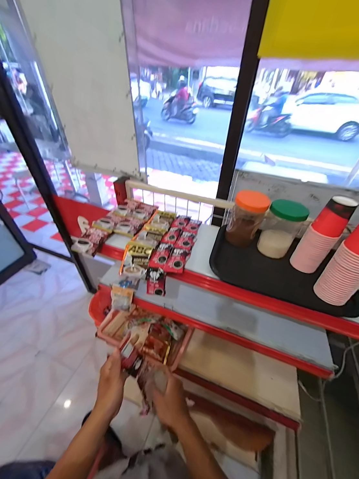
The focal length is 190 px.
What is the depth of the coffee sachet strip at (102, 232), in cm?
67.4
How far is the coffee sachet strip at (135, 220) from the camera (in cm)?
69.3
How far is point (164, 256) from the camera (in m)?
0.606
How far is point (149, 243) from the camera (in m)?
0.602
